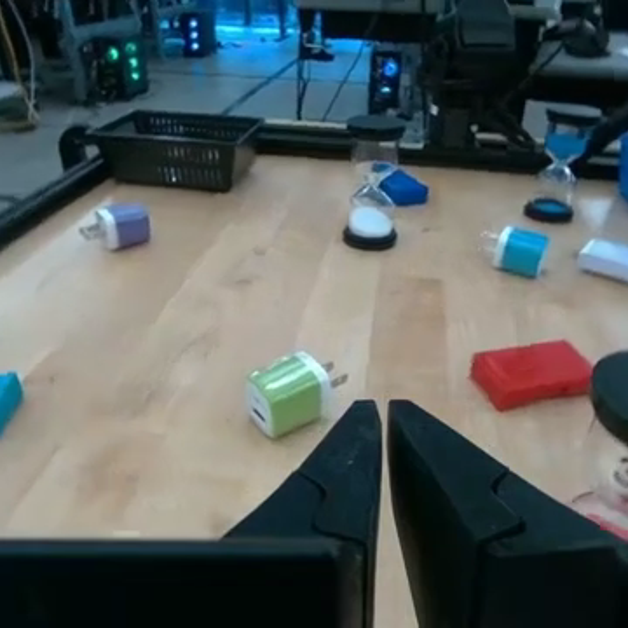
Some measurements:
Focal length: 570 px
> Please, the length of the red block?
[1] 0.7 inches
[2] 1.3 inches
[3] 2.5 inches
3
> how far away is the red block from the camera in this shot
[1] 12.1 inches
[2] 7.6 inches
1
